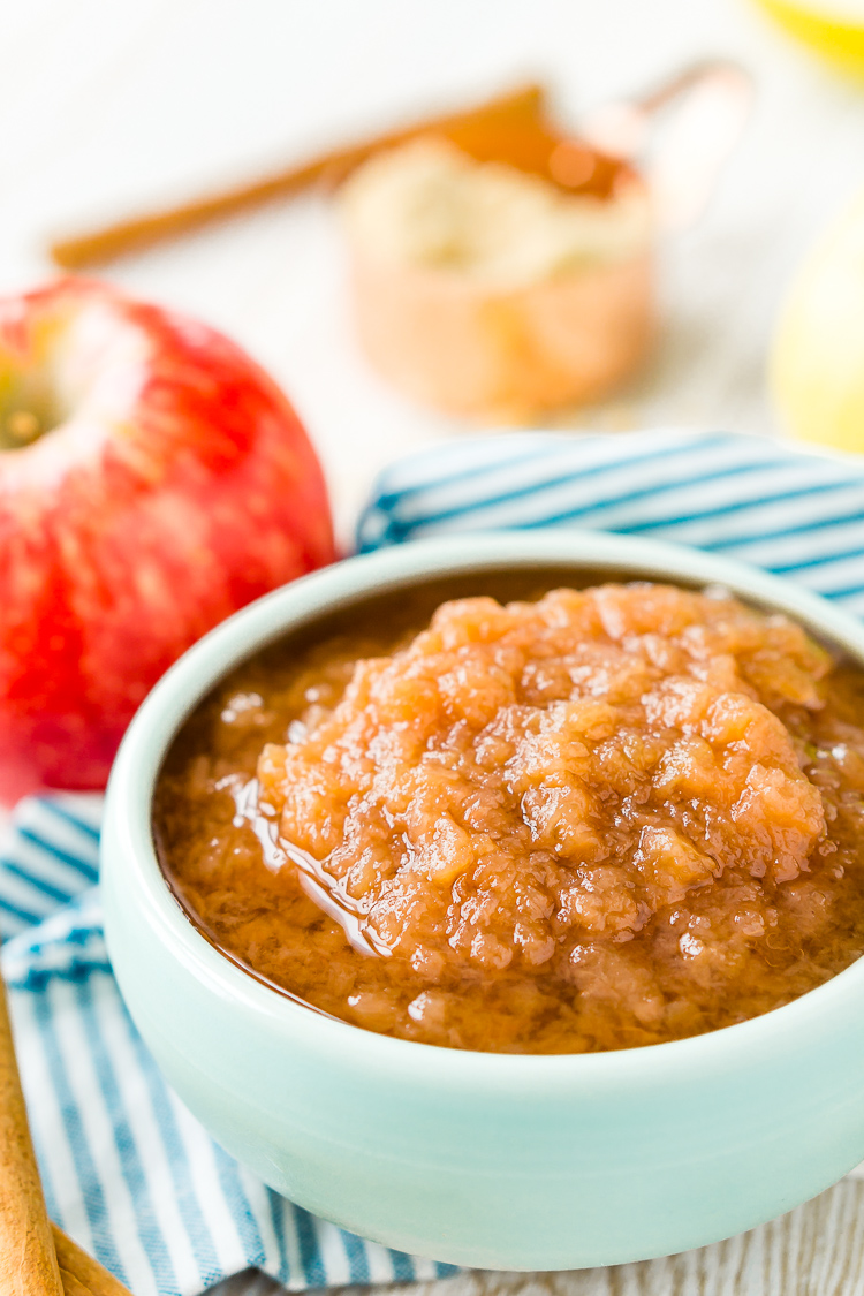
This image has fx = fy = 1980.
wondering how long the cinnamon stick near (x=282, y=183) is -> 135 millimeters.
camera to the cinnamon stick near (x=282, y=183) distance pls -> 529 millimeters.
